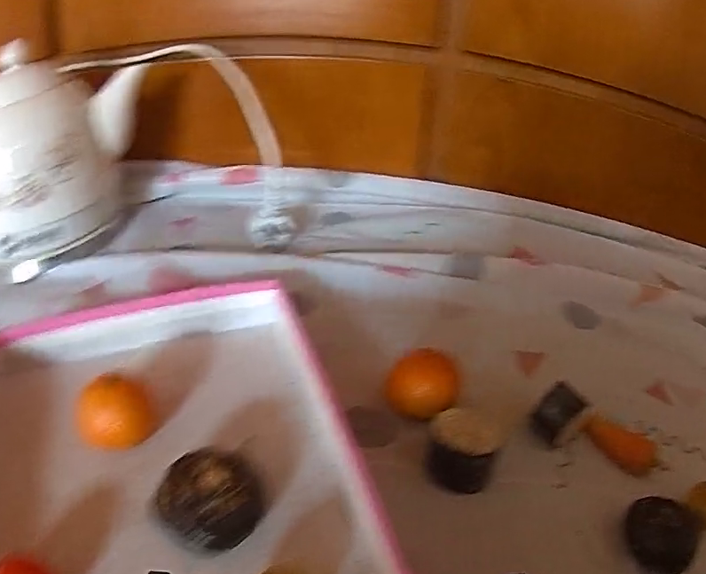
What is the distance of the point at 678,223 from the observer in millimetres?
518

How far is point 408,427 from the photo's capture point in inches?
10.95

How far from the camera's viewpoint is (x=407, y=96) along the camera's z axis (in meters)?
0.491

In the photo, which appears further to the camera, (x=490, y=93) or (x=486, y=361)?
(x=490, y=93)

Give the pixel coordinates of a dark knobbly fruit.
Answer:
(209,499)

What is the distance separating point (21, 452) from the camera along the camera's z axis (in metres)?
0.236

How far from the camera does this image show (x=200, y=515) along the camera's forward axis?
194 mm

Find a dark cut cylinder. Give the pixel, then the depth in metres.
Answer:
(462, 450), 0.235 metres

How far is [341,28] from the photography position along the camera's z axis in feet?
1.505

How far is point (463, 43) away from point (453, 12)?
0.031m

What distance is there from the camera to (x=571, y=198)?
52.1 cm

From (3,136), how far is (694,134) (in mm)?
619

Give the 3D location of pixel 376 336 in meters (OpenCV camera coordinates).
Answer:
(0.015, 0.031, 0.344)

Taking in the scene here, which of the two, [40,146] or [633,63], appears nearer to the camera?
[40,146]

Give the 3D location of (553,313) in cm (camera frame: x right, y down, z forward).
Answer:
(15.0, 1.4, 39.2)

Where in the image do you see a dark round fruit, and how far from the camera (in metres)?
[660,531], 0.210 metres

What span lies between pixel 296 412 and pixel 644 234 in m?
0.429

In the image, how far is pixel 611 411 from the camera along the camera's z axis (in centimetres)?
31.3

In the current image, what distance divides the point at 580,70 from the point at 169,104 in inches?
15.15

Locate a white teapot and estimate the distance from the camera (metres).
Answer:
(30, 172), 0.365 metres

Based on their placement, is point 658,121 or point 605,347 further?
point 658,121
